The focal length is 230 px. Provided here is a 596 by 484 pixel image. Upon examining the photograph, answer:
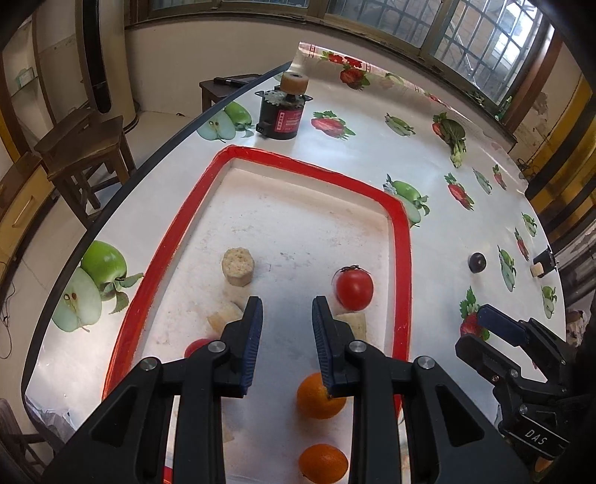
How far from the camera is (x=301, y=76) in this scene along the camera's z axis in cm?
22.8

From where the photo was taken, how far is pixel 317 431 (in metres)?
0.133

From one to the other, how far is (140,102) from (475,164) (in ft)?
7.494

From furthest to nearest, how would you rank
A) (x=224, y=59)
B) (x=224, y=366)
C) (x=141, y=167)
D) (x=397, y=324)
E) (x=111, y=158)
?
1. (x=224, y=59)
2. (x=111, y=158)
3. (x=141, y=167)
4. (x=397, y=324)
5. (x=224, y=366)

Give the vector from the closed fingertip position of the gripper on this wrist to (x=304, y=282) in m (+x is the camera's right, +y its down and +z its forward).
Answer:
(0.015, -0.002, 0.064)

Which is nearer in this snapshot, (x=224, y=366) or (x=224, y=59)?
(x=224, y=366)

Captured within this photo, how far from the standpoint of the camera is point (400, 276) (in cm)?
19.9

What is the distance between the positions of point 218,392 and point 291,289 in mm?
129

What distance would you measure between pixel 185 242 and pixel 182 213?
28 millimetres

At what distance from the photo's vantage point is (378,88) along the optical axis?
17.26 inches

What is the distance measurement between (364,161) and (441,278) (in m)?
0.194

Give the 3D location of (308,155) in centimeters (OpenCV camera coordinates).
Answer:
(2.9, -11.7, 28.7)

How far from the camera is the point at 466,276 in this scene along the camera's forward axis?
0.239 metres

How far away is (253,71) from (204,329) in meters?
1.480

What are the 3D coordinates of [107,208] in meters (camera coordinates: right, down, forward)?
(-0.179, -0.036, 0.177)

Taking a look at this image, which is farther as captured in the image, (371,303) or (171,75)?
(171,75)

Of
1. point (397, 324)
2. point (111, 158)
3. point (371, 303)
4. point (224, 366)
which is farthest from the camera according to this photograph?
point (111, 158)

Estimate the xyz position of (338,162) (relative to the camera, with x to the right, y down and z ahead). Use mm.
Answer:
(71, -111, 291)

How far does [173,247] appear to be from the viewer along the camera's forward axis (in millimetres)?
170

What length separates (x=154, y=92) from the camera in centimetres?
132.7

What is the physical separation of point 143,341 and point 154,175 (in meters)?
0.159

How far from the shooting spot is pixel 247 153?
229 mm

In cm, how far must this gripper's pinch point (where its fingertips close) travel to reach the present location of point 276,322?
5.1

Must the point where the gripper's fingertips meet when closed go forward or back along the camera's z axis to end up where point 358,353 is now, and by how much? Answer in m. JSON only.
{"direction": "back", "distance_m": 0.056}

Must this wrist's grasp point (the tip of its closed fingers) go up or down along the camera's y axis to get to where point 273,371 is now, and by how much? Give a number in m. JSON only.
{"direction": "down", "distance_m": 0.061}

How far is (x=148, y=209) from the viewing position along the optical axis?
18.6 centimetres

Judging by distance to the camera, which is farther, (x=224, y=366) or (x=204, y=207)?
(x=204, y=207)
